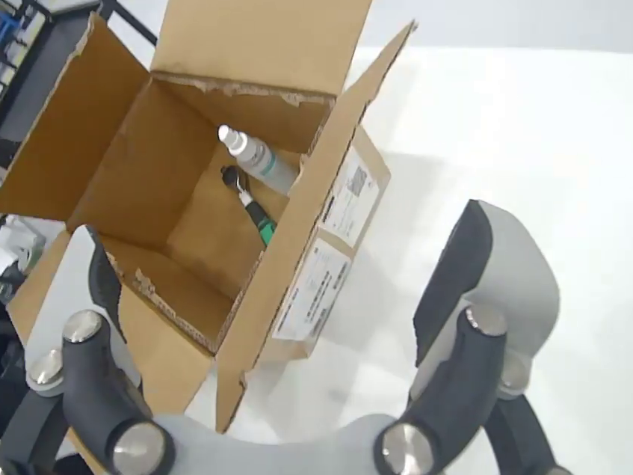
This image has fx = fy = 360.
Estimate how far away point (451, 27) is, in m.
1.229
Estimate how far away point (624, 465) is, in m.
0.250
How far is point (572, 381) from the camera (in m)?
0.285
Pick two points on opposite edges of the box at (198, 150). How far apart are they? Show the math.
True span ≈ 37.5 cm
Edges: (57, 83), (364, 230)
Span in pixels = √((364 − 57)² + (230 − 83)²) = 340 px
